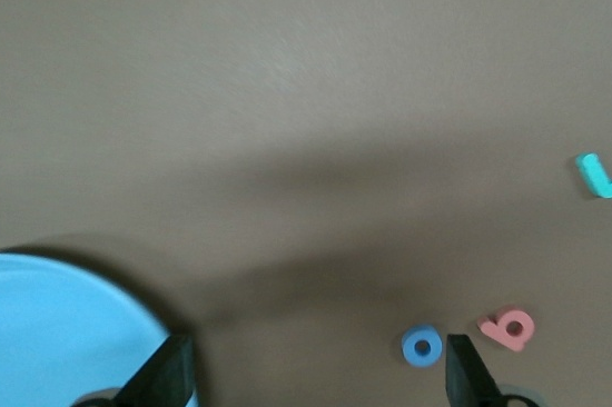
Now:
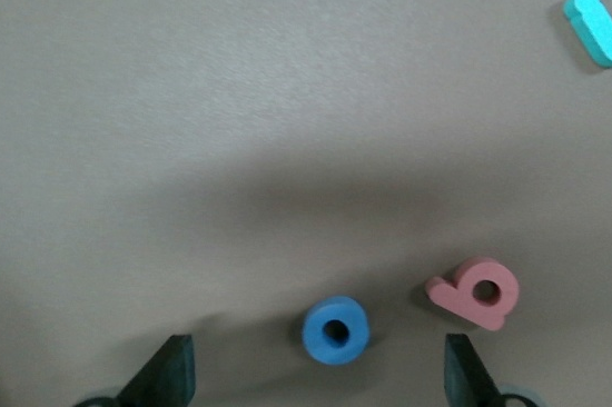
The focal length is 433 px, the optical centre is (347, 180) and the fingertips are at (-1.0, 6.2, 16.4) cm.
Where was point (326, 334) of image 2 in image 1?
[416, 348]
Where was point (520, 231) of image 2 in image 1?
[537, 292]
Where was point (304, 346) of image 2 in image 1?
[403, 354]
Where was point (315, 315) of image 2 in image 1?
[411, 336]
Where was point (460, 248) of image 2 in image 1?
[499, 300]
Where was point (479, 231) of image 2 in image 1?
[512, 290]
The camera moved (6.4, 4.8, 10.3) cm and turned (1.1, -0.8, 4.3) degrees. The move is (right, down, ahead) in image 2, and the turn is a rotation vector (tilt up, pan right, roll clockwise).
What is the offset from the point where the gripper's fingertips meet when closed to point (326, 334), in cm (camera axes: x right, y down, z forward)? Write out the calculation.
Match in image 1: (416, 348)
Lens distortion: small
With the camera's turn undone = (416, 348) rotated by (-1.1, 0.8, -4.3) degrees = (436, 352)
Parallax in x = 436 − 326 = 110 px
Pixels from centre = 436 − 347 = 89 px
Depth = (focal length × move right − pixels from centre × move ahead) / parallax = (433 × 6.4 − 89 × 10.3) / 110 = (2771.2 − 916.7) / 110 = 1854.5 / 110 = 16.9 cm
Right of the camera = (x − centre x) × depth / focal length = (326 − 347) × 16.9 / 433 = -0.8 cm
Down from the camera = (y − centre y) × depth / focal length = (334 − 180) × 16.9 / 433 = 6.0 cm
Offset = (right, down, depth) − fingertips = (-0.8, 6.0, 16.9) − (-1.0, 6.2, 16.4) = (0.2, -0.2, 0.5) cm
Would closing now pinch that exact spot? yes
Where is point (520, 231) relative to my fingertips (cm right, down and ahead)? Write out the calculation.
Match in image 1: (537, 292)
Lens distortion: small
With the camera's turn undone = (537, 292) rotated by (-1.1, 0.8, -4.3) degrees = (553, 287)
Parallax in y = 287 − 231 = 56 px
Pixels from centre = 287 − 180 = 107 px
Depth = (focal length × move down − pixels from centre × move ahead) / parallax = (433 × 4.8 − 107 × 10.3) / 56 = (2078.4 − 1102.1) / 56 = 976.3 / 56 = 17.4 cm
Right of the camera = (x − centre x) × depth / focal length = (520 − 347) × 17.4 / 433 = 7.0 cm
Down from the camera = (y − centre y) × depth / focal length = (231 − 180) × 17.4 / 433 = 2.0 cm
Offset = (right, down, depth) − fingertips = (7.0, 2.0, 17.4) − (-1.0, 6.2, 16.4) = (8.0, -4.2, 1.0) cm
Would closing now pinch that exact spot? no
